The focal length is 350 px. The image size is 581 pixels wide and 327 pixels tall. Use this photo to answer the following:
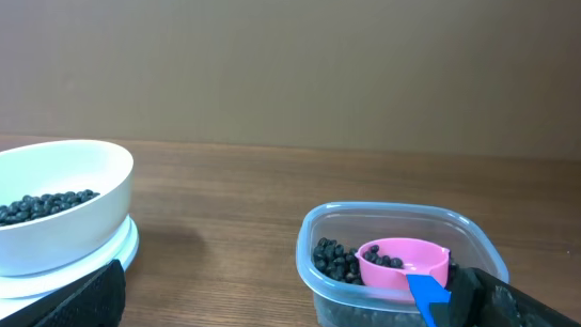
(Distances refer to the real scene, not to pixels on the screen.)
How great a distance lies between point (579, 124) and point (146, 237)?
70.5cm

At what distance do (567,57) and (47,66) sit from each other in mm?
877

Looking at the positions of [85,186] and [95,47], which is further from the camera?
[95,47]

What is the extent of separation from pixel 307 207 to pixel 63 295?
1.298 feet

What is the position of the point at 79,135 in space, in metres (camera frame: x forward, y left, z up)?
(0.665, 0.406, 0.055)

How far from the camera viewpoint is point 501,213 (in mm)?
457

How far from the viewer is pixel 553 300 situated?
32.8 centimetres

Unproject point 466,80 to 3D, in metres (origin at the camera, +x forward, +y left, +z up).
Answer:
(0.567, -0.292, 0.138)

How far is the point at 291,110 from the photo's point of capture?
24.09 inches

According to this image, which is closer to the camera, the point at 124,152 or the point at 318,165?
the point at 124,152

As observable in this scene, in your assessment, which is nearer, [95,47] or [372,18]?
[372,18]

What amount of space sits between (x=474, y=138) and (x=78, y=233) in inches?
23.84

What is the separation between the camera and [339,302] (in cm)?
24.6

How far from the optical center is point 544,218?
1.474 feet

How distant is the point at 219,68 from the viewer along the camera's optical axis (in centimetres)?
58.9

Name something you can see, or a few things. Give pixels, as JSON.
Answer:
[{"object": "clear tub", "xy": [308, 252]}]

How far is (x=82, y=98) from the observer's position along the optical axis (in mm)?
632

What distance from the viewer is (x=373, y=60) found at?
563 millimetres
